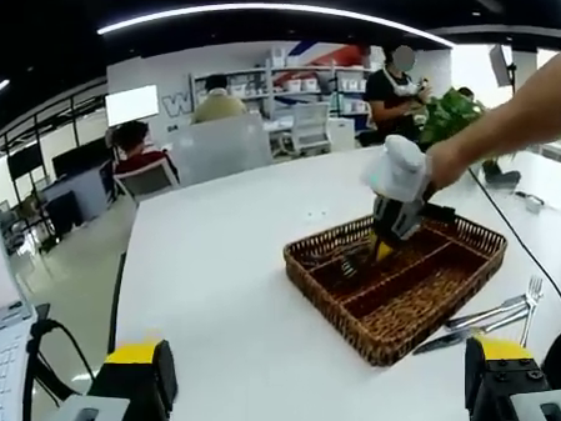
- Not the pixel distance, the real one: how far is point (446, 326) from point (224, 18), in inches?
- 209.9 inches.
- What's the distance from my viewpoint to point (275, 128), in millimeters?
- 3065 millimeters.
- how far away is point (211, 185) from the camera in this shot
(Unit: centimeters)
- 102.9 centimeters.
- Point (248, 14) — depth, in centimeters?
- 387.0 centimeters.
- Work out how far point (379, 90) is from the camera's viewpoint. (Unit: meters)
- 1.549 meters.
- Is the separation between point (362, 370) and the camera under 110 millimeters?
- No.
